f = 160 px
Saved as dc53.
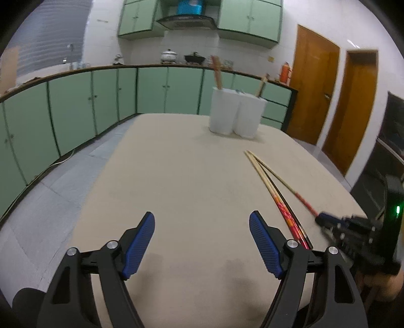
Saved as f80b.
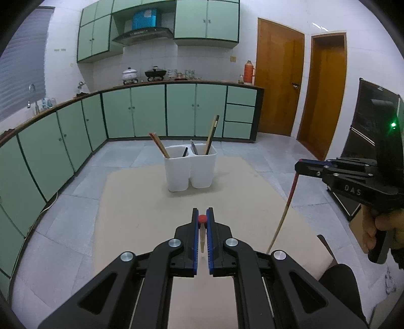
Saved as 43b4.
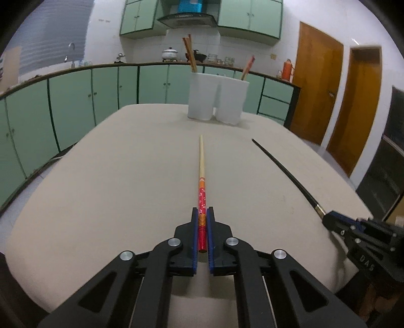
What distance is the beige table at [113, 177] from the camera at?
169 mm.

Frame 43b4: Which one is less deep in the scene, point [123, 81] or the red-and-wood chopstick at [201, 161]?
The red-and-wood chopstick at [201, 161].

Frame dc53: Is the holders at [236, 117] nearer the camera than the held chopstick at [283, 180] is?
No.

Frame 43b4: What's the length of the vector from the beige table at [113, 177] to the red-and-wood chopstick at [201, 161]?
118 mm.

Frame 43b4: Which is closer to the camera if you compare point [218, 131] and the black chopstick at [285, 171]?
The black chopstick at [285, 171].

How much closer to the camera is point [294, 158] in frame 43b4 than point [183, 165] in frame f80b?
137 mm.

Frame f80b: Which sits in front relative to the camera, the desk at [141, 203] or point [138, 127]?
The desk at [141, 203].

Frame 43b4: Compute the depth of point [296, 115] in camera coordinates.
2019 mm.

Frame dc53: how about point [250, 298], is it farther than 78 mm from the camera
Yes.

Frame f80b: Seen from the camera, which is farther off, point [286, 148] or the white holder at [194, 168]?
Point [286, 148].

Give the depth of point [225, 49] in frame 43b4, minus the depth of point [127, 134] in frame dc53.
1395 mm.

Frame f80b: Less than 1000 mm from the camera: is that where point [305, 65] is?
No.

